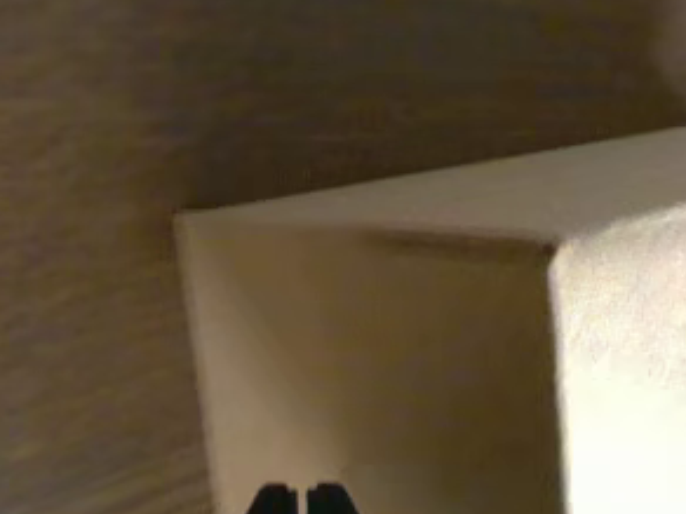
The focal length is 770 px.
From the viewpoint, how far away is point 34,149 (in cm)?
14.6

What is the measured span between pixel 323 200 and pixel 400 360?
0.190 feet

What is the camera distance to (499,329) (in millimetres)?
96

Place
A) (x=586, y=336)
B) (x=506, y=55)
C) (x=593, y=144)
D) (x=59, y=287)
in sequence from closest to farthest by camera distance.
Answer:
(x=586, y=336) < (x=59, y=287) < (x=506, y=55) < (x=593, y=144)

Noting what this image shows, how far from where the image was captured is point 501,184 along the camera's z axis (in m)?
0.152

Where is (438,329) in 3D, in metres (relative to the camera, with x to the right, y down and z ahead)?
(0.013, 0.010, 0.104)

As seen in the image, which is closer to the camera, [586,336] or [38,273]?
[586,336]

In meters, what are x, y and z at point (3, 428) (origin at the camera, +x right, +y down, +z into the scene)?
(-0.066, 0.034, 0.146)

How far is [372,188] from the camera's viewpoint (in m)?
0.173

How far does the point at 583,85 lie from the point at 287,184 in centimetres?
10.6

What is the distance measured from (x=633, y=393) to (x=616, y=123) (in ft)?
0.532

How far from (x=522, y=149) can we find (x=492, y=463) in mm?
135

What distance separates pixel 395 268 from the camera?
109 mm

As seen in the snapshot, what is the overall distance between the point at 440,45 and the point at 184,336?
0.328 ft

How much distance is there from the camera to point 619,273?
3.72 inches

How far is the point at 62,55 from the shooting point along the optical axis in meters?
0.148

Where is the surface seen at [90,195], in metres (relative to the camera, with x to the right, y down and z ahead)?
(-0.051, -0.012, 0.152)

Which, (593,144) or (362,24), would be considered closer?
(362,24)

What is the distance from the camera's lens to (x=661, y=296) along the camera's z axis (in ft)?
0.326

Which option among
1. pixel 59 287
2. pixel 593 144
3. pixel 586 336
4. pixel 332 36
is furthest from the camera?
pixel 593 144

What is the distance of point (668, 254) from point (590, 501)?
3.3 centimetres

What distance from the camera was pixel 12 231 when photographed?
0.145 metres

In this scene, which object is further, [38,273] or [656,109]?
[656,109]
